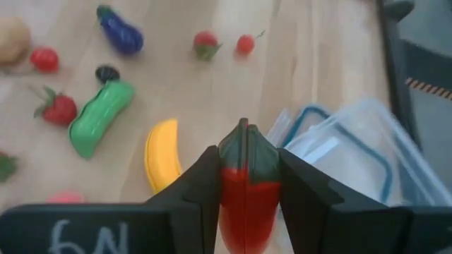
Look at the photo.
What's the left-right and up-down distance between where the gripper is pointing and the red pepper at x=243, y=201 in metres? About 0.004 m to the left and 0.000 m down.
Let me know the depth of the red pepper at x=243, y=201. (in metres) Around 0.085 m.
